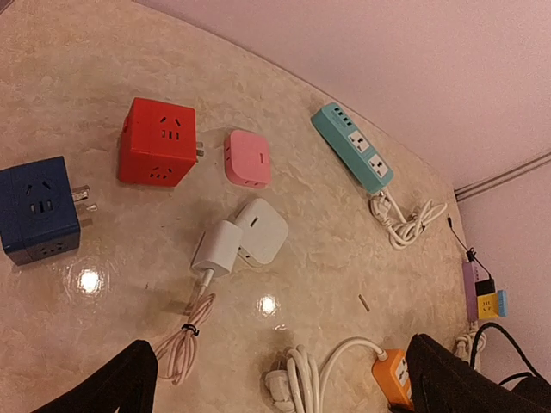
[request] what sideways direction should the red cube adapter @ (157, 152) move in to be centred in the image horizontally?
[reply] right
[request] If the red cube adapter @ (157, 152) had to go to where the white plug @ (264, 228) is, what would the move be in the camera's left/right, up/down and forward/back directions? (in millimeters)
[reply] right: 83mm, down: 67mm and forward: 96mm
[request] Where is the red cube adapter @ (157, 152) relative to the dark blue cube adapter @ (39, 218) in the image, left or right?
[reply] right
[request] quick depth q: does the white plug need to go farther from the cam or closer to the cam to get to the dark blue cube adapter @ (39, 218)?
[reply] closer
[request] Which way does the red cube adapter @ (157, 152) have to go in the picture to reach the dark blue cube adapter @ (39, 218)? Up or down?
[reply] down
